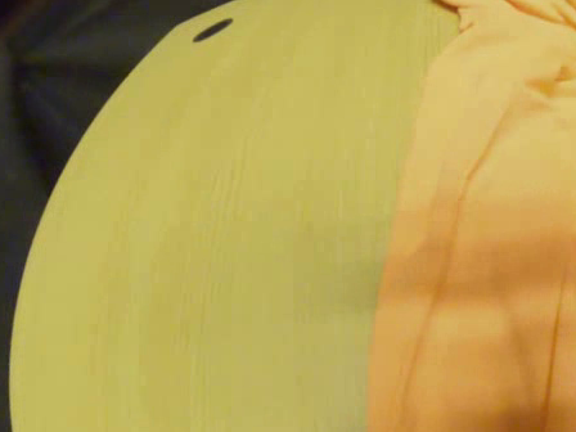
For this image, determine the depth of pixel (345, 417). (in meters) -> 0.144 meters.
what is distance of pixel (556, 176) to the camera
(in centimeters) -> 15.6 centimeters.
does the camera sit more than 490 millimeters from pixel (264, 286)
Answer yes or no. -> No.
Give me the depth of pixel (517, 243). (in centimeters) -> 14.6 centimeters.
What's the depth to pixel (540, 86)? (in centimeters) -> 19.6 centimeters.
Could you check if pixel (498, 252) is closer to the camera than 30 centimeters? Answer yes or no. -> Yes.
